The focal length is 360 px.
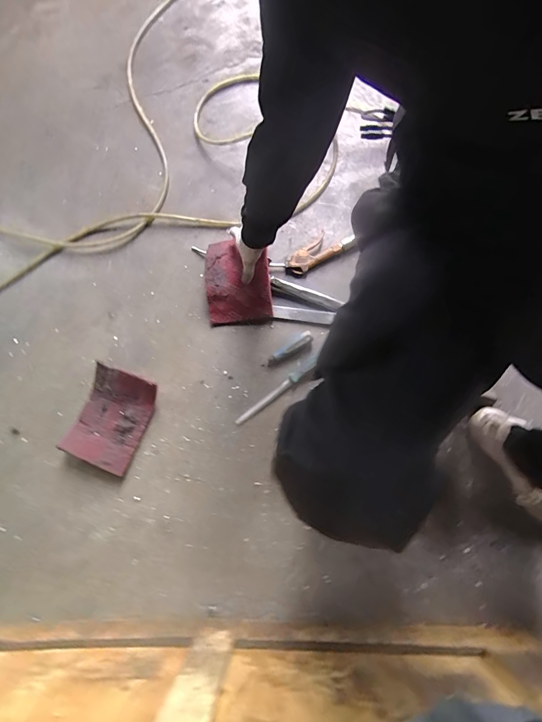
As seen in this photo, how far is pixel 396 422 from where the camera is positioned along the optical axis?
0.989ft

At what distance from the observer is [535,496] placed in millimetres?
640

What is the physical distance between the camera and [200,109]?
97.2 centimetres

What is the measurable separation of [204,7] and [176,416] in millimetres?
1222

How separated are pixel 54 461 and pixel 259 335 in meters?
0.519

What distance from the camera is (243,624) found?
629 millimetres

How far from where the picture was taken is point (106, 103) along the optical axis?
0.995 m

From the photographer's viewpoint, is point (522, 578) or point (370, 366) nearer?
point (370, 366)

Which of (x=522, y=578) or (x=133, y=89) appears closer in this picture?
(x=522, y=578)

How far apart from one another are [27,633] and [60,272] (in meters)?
0.746

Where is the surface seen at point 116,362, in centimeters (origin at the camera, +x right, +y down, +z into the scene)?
(-35.9, 0.3, 83.1)

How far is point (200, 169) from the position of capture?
934mm

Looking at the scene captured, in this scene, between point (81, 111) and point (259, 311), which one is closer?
point (259, 311)

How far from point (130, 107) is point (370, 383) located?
1.090 m

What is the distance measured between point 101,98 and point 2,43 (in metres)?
0.409

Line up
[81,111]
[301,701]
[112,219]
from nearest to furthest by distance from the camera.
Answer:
1. [301,701]
2. [112,219]
3. [81,111]

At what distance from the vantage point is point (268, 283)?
0.802m

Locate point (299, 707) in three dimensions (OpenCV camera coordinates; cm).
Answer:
(3.8, 45.6, 46.9)

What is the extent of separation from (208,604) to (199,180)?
3.178ft

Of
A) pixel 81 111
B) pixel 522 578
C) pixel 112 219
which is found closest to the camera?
pixel 522 578

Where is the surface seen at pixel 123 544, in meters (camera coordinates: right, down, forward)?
(-0.298, 0.370, 0.719)

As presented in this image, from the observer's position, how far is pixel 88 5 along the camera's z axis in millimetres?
1081

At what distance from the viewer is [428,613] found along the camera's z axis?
645 millimetres
